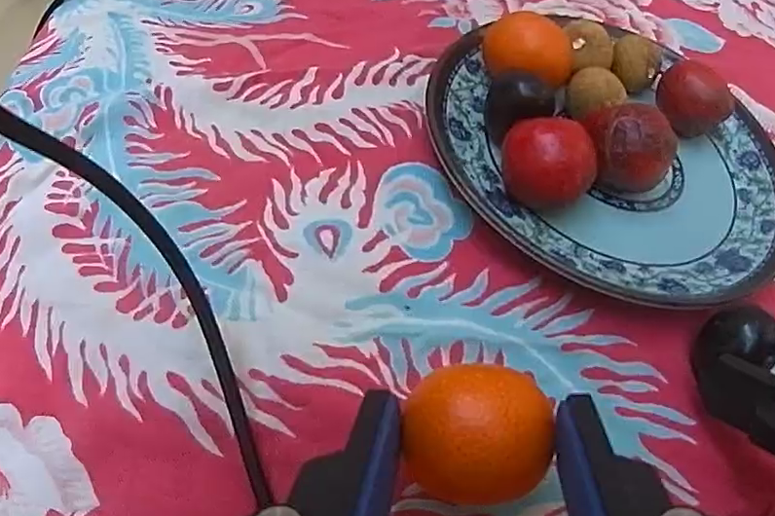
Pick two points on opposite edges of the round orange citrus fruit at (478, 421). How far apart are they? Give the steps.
Physical size ≈ 3.0 cm
Edges: (478, 364), (478, 504)
Size in the image = 504 − 364 = 140 px
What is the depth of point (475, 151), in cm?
20.2
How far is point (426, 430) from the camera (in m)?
0.117
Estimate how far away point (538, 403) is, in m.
0.122
